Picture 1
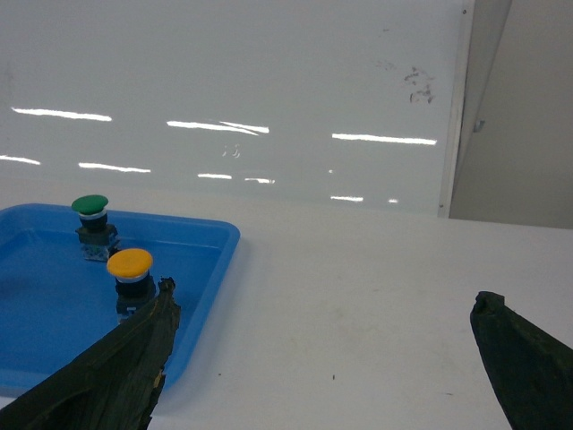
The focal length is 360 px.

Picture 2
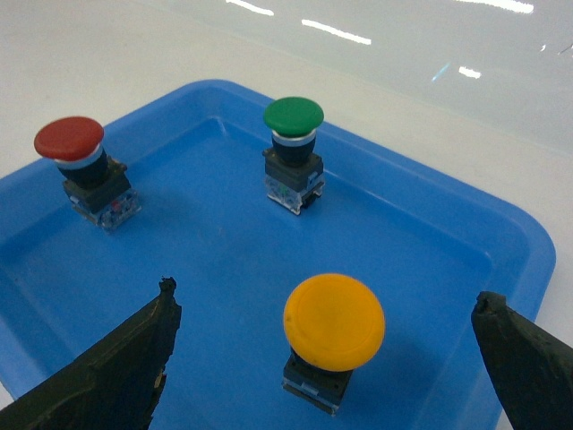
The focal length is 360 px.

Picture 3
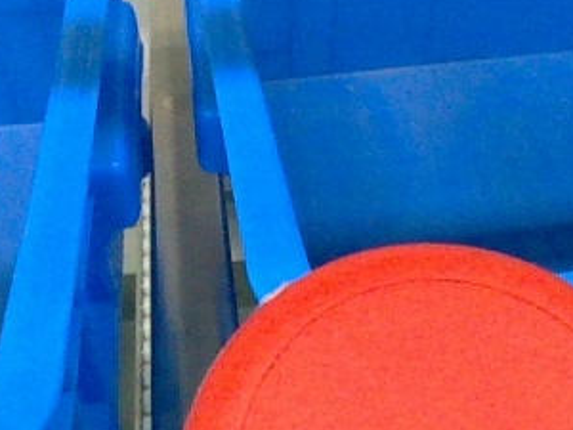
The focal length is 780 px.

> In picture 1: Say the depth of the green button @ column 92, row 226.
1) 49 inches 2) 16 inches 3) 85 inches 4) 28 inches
2
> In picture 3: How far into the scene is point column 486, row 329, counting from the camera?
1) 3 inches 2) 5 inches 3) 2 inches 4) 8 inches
1
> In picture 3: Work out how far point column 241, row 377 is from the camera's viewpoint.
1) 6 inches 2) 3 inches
2
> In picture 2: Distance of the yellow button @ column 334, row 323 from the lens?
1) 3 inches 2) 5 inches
2
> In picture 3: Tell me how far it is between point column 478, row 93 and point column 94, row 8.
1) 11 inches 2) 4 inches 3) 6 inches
1
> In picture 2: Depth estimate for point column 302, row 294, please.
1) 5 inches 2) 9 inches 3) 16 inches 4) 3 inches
1
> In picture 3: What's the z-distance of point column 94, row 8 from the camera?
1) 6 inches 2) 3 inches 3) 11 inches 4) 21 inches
3
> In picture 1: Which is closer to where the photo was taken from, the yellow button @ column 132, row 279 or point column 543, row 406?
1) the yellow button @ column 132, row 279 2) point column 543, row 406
2
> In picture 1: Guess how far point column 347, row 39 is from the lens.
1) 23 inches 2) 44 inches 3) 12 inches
1
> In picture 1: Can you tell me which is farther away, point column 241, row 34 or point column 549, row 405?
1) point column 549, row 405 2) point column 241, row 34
2
